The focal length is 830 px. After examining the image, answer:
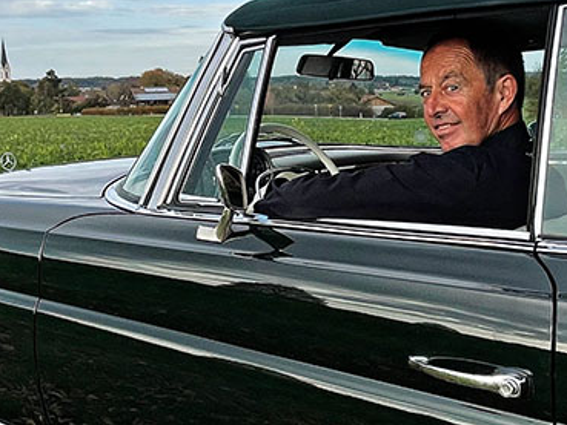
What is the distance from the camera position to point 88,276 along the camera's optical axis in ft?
8.24

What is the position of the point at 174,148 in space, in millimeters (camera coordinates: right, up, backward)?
(-344, 204, -2587)

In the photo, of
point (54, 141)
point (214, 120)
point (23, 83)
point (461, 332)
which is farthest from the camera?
point (23, 83)

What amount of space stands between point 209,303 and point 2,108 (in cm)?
7236

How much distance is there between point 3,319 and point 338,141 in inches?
50.6

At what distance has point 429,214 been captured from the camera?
2043 millimetres

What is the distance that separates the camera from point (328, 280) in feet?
6.47

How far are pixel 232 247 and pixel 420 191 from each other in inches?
20.3

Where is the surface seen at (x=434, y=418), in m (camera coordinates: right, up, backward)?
(0.31, -0.43, -1.76)

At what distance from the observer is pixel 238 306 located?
2.13m

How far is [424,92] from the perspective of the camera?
8.20 ft

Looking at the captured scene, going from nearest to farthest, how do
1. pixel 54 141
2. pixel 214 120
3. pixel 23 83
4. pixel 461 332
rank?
pixel 461 332
pixel 214 120
pixel 54 141
pixel 23 83

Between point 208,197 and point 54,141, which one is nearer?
point 208,197

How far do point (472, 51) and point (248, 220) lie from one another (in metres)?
0.80

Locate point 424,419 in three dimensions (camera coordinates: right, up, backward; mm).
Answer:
(296, -433, -1778)

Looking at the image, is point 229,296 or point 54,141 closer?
point 229,296

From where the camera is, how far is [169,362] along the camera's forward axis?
229 cm

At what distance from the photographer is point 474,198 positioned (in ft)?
6.68

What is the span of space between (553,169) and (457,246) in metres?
0.27

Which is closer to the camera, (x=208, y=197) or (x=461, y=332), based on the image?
(x=461, y=332)

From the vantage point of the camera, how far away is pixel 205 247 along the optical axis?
2.27m

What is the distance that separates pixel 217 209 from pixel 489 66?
0.89 m

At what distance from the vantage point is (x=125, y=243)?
8.08 feet
